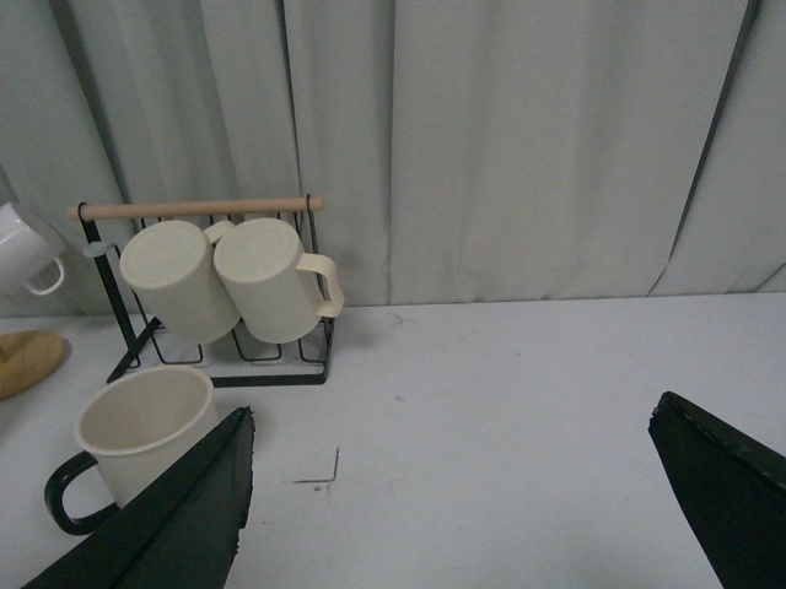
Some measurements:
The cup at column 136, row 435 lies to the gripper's left.
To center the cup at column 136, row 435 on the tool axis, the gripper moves 21.7 cm to the left and 22.3 cm down.
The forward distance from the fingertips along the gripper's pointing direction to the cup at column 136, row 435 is 21.0 cm.
